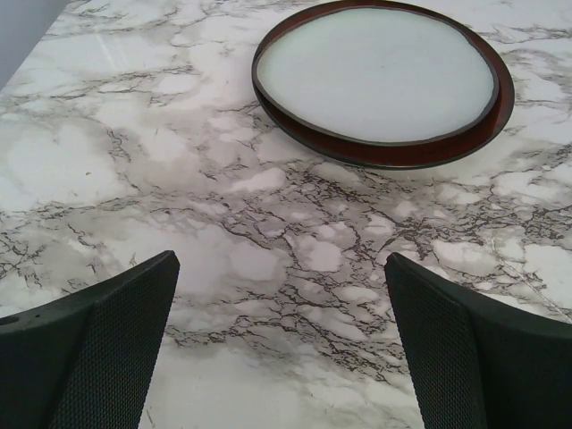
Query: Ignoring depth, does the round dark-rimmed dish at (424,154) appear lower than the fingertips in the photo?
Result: no
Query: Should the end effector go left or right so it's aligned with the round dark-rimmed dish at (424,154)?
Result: right
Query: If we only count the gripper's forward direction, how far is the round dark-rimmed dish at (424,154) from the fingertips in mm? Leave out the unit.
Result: 97
